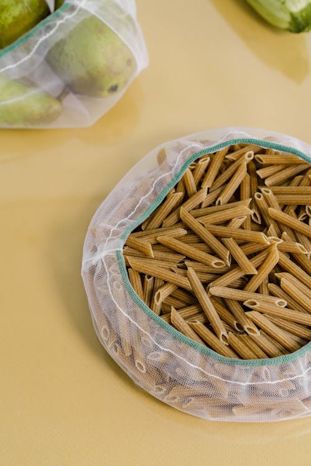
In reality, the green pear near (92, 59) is 61 mm wide.
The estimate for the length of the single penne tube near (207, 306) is 54 mm.
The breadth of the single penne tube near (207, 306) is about 7 mm.
